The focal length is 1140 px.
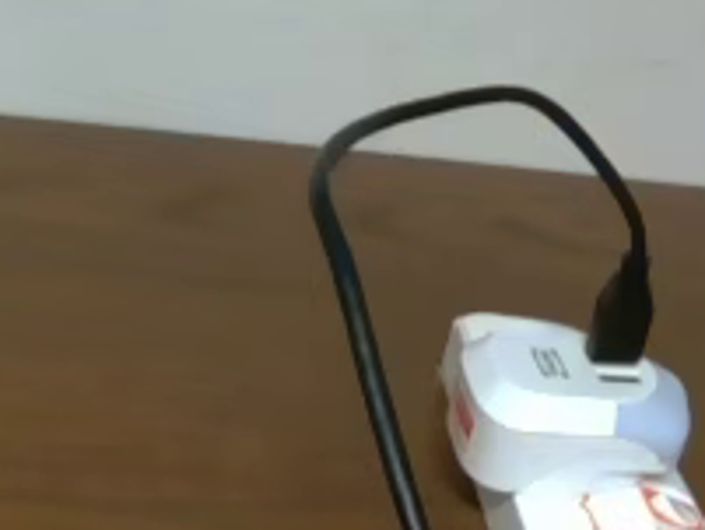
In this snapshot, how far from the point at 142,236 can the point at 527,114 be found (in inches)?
9.29

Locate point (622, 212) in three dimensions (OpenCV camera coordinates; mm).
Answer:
(133, -26, 586)

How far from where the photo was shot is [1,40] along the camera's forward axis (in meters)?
0.579

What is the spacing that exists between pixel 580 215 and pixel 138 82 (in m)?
0.236

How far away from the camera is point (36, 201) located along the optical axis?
0.512 meters

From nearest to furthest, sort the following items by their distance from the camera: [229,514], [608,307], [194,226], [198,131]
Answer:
[229,514] < [608,307] < [194,226] < [198,131]

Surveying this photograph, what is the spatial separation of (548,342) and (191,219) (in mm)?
205

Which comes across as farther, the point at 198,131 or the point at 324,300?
the point at 198,131

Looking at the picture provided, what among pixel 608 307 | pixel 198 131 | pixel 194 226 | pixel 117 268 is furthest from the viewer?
pixel 198 131

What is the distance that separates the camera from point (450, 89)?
0.616 m

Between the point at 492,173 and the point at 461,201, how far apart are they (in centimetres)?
4.4

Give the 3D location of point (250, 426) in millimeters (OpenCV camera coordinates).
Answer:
(-36, 56, 390)

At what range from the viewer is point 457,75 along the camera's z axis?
0.613 meters

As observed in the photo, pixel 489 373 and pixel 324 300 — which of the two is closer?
pixel 489 373

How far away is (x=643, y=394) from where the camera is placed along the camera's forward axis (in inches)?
13.68

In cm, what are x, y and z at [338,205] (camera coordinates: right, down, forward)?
(-0.8, -2.8, 55.1)

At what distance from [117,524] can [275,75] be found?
0.321m

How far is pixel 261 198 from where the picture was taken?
0.547 metres

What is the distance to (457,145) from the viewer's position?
62.9cm

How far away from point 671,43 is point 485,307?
8.50 inches

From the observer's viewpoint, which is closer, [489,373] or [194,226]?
[489,373]

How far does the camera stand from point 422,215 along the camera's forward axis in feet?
1.813

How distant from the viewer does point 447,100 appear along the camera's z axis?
0.594m
